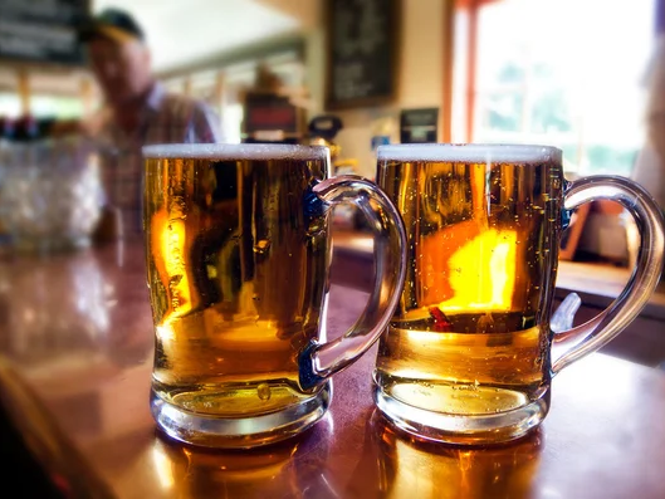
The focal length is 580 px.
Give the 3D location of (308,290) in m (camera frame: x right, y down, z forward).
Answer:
(-0.02, 0.03, 0.37)

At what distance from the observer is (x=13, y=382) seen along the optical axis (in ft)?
1.65

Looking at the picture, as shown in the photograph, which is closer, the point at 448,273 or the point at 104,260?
the point at 448,273

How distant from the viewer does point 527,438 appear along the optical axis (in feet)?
1.19

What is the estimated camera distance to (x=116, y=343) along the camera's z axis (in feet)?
1.89

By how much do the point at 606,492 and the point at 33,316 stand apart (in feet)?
2.18

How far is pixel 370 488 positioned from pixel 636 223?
24 cm

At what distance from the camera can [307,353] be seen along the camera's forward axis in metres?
0.36

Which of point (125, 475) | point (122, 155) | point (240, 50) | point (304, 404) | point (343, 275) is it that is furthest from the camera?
point (240, 50)

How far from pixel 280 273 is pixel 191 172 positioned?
8cm

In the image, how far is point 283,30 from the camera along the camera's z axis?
164 centimetres

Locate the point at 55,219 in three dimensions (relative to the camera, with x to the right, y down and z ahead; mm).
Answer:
(-620, -68, 1276)

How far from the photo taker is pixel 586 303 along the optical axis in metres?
0.59

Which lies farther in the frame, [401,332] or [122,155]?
[122,155]

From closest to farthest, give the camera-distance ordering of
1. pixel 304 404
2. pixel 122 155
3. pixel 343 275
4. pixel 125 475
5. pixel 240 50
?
pixel 125 475 < pixel 304 404 < pixel 343 275 < pixel 122 155 < pixel 240 50

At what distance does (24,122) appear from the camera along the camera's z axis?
2420mm

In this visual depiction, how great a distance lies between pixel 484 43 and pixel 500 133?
0.20m

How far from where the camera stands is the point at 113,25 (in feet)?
6.08

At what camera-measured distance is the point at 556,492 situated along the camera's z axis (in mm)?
298

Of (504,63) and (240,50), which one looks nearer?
(504,63)

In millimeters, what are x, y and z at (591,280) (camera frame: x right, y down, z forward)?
(283, 34, 636)

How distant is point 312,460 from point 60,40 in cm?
313

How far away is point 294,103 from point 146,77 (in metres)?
1.17
